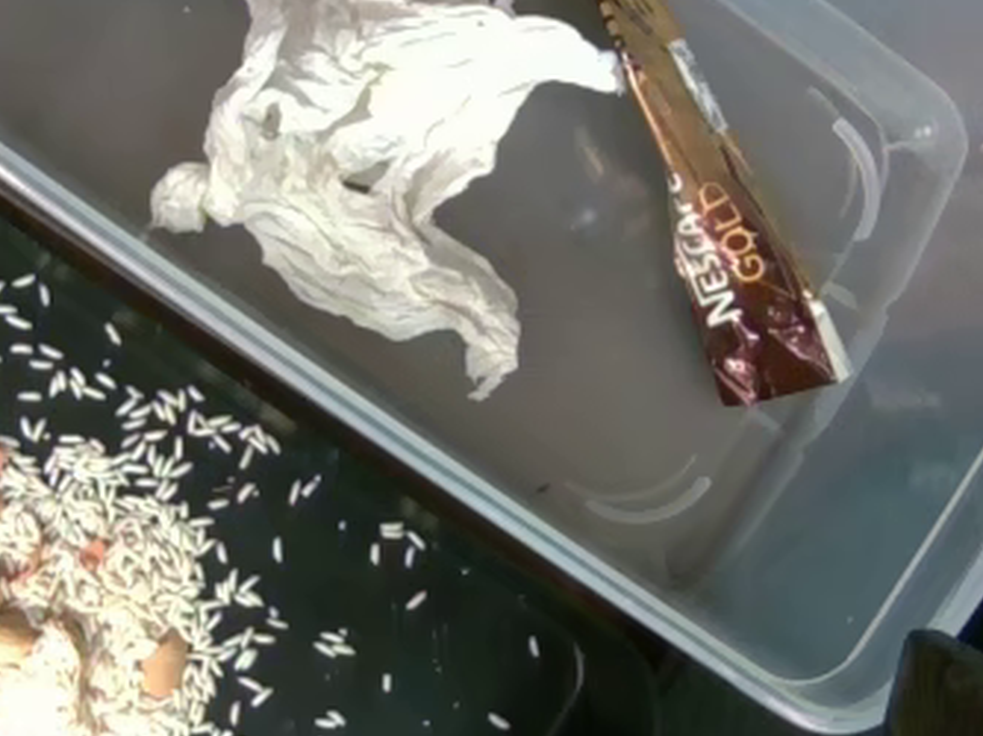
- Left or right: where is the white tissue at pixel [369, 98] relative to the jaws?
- Left.
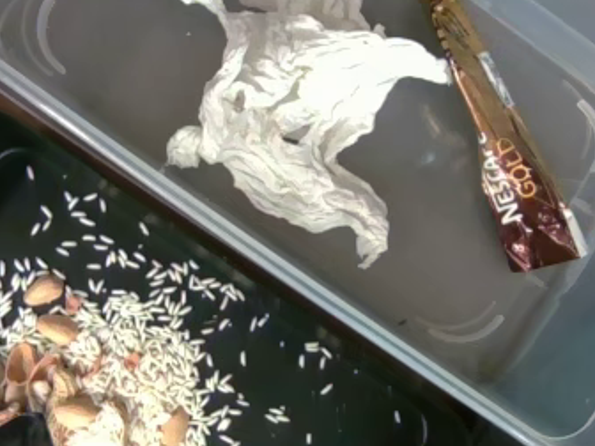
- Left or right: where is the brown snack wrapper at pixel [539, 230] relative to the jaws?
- Right.
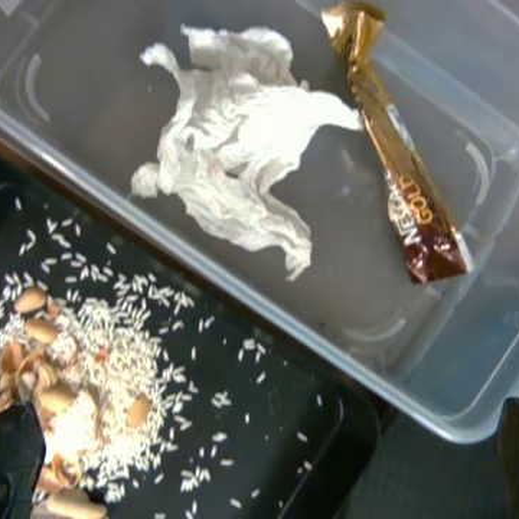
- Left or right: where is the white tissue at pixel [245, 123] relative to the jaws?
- Left.
